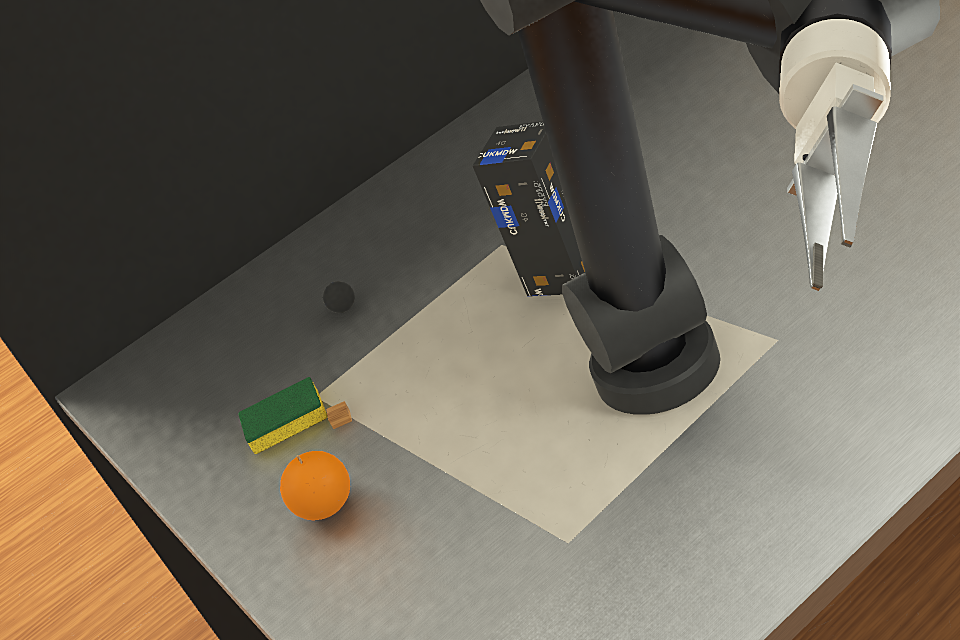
Q: Can you tell how far the ball seen at (x=338, y=297) is from the camera?
A: The ball seen at (x=338, y=297) is at a depth of 1.60m.
Q: So how far away from us is the sponge seen at (x=282, y=415) in this picture?
A: The sponge seen at (x=282, y=415) sits 1.45m from the camera.
Q: the depth at the box seen at (x=529, y=207)?
A: In camera coordinates, the box seen at (x=529, y=207) has a depth of 1.42m.
Q: Tell me which of the block seen at (x=339, y=415) and the spot at (x=852, y=545) is more distant from the lens.
A: Out of the block seen at (x=339, y=415) and the spot at (x=852, y=545), the one further from the camera is the block seen at (x=339, y=415).
